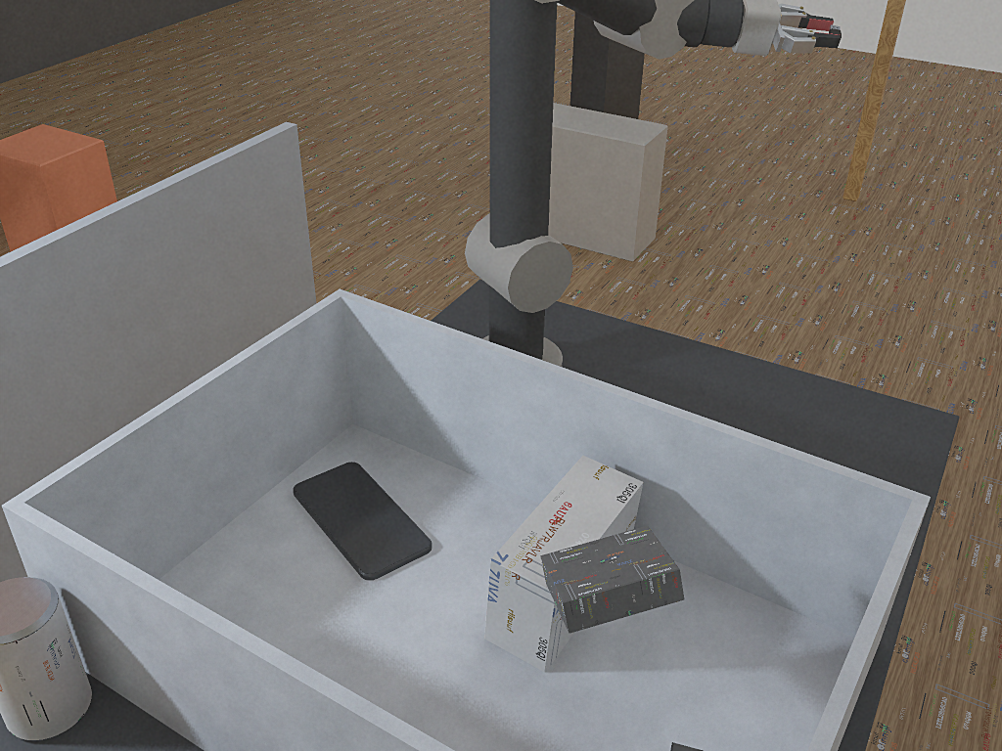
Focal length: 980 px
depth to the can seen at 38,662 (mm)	728
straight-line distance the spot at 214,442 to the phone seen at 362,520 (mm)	163
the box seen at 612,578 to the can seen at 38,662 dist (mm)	431
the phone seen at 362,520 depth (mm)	968
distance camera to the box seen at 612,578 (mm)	718
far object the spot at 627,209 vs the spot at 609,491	spot at 627,209
